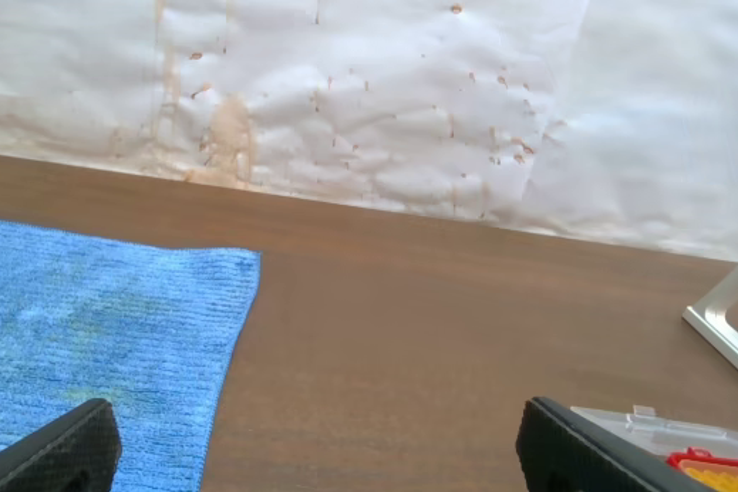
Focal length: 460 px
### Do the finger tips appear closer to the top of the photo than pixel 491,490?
Yes.

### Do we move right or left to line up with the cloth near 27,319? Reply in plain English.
That's left.

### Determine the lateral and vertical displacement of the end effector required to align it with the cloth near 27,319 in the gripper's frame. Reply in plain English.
Shift 220 millimeters left and 118 millimeters down.

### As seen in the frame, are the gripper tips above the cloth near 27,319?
No.

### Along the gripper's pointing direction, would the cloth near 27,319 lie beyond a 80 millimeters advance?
yes

